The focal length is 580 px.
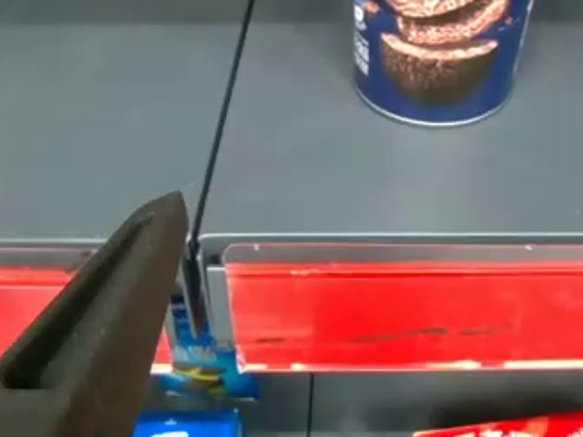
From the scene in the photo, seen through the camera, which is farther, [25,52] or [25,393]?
[25,52]

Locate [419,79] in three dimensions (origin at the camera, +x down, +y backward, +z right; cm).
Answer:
(-5.3, -21.8, 4.9)

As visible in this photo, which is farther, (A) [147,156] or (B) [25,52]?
(B) [25,52]

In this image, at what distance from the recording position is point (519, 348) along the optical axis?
191mm

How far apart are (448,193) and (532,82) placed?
0.255 ft

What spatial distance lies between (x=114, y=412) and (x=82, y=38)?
0.240 metres

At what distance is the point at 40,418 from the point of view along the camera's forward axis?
2.96 inches

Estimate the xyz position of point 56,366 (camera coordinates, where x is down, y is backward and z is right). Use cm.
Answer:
(2.1, -8.5, -3.2)

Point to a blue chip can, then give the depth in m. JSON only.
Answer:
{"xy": [443, 9], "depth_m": 0.196}

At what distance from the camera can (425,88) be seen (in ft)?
0.723

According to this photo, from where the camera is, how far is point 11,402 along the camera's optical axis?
0.077 metres

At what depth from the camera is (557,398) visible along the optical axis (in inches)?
21.40

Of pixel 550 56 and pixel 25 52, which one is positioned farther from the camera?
pixel 25 52

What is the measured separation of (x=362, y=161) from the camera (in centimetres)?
22.1

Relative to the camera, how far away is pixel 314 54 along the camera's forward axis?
268mm

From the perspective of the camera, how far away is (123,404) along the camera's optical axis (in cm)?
9.4

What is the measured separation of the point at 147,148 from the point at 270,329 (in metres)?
0.088

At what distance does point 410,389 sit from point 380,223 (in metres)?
0.423

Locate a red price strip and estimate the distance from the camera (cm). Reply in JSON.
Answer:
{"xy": [519, 313], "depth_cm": 18.5}
